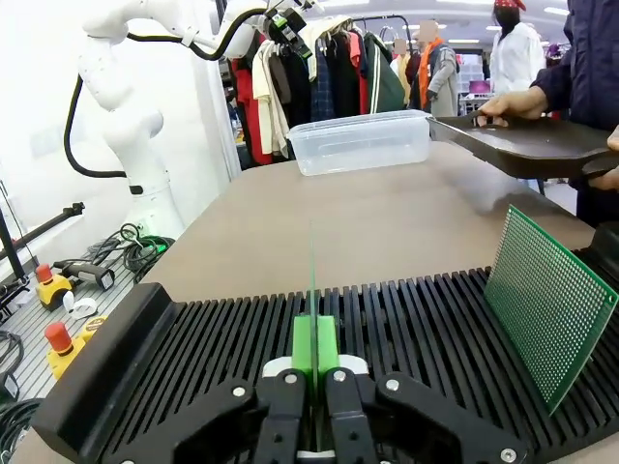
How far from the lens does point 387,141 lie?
0.710 metres

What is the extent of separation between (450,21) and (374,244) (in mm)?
7707

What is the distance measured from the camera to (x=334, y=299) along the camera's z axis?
28.2cm

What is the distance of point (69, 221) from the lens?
104.6 cm

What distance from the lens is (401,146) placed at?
0.715 metres

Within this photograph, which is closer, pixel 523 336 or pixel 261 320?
pixel 523 336

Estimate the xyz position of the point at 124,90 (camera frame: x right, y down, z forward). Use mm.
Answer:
(-490, -394, 770)

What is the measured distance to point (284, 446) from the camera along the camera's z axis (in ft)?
0.249

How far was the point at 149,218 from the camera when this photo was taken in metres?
0.868

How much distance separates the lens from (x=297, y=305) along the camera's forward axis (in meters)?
0.279

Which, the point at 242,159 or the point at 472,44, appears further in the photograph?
the point at 472,44

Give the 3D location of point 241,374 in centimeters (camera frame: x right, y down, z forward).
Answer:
(-4.5, 8.8, 21.3)

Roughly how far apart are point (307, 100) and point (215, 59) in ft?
3.907

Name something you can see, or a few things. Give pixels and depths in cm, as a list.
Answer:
- rack (194, 338): 25.5 cm
- standing PCB (546, 304): 16.3 cm

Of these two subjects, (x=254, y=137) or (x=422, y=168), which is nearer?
(x=422, y=168)

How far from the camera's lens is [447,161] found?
73.3 centimetres

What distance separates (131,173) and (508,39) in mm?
2347

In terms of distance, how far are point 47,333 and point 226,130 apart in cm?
198.0
